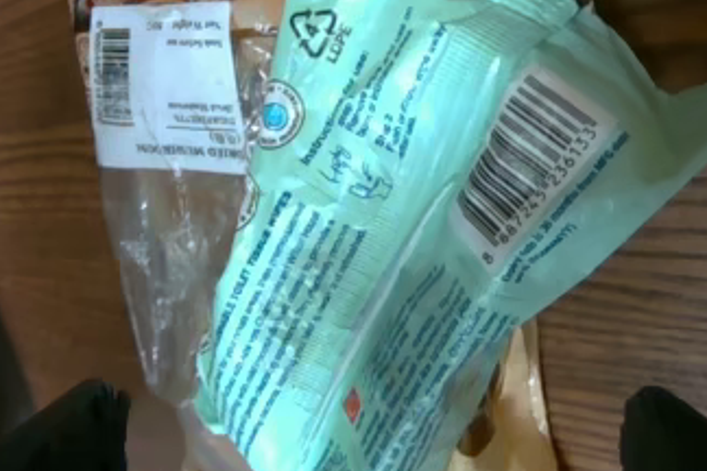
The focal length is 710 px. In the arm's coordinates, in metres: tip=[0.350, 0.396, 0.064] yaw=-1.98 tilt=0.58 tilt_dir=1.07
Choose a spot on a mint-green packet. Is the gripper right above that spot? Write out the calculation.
Mint-green packet: at (478, 145)
Where the gripper would land: (466, 341)
Error right in the picture ≈ -0.006 m
Error up in the picture ≈ 0.028 m
Picture right, in the arm's axes = (cos(yaw), sin(yaw)) = (cos(-1.98), sin(-1.98)) = (-0.398, -0.917)
Picture up, in the arm's axes = (-sin(yaw), cos(yaw)) = (0.917, -0.398)
Move = error right × picture right + error up × picture up = -0.006 × (-0.398, -0.917) + 0.028 × (0.917, -0.398) = (0.028, -0.006) m
New position = tip + move = (0.350, 0.396) + (0.028, -0.006) = (0.378, 0.390) m
Distance to move = √(0.028² + (-0.006)²) = 0.029 m
Lined up (within 0.02 m)? 0.029 ≥ 0.02, so no
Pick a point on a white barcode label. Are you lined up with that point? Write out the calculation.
White barcode label: at (553, 129)
Where the gripper would land: (466, 341)
Error right in the picture ≈ 0.006 m
Error up in the picture ≈ 0.033 m
Picture right, in the arm's axes = (cos(yaw), sin(yaw)) = (cos(-1.98), sin(-1.98)) = (-0.398, -0.917)
Picture up, in the arm's axes = (-sin(yaw), cos(yaw)) = (0.917, -0.398)
Move = error right × picture right + error up × picture up = 0.006 × (-0.398, -0.917) + 0.033 × (0.917, -0.398) = (0.028, -0.019) m
New position = tip + move = (0.350, 0.396) + (0.028, -0.019) = (0.378, 0.377) m
Distance to move = √(0.028² + (-0.019)²) = 0.034 m
Lined up (within 0.02 m)? 0.034 ≥ 0.02, so no
